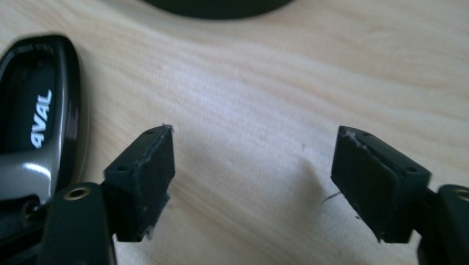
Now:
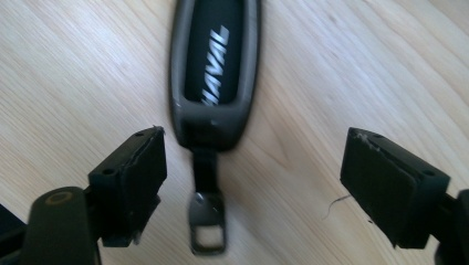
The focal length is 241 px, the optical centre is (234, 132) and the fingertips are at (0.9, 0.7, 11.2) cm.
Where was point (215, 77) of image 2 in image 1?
[41, 133]
